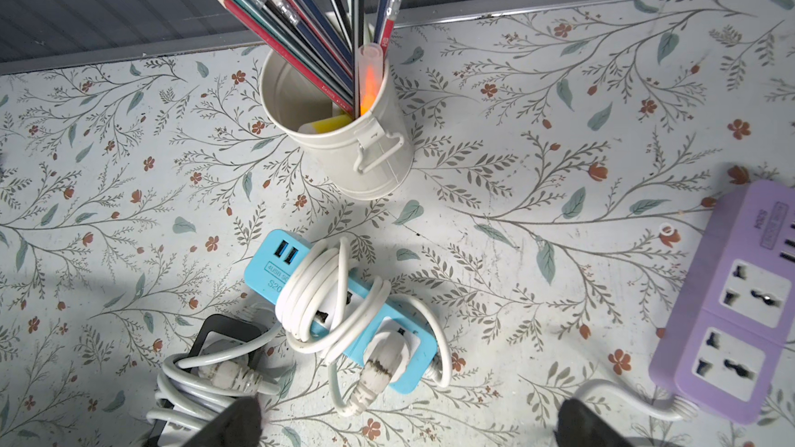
how much left or right till im lined up with the cream pencil cup seen at (356, 153)
No need to be exact.

Left 41 mm

Is the purple power strip seen at (745, 304) leftward or rightward of the gripper?

Right

How far should I advance the hand so its fingertips are level with the blue power strip seen at (266, 269)? No need to be exact.

140 mm

side-to-side offset of the blue power strip seen at (266, 269) from fingertips
No need to be exact.

Left 114 mm

How far should the end effector advance along its axis to be level with the purple power strip seen at (745, 304)? No need to be exact.

110 mm

Depth of the cream pencil cup seen at (356, 153) from the viewer? No need to be exact.

219 mm

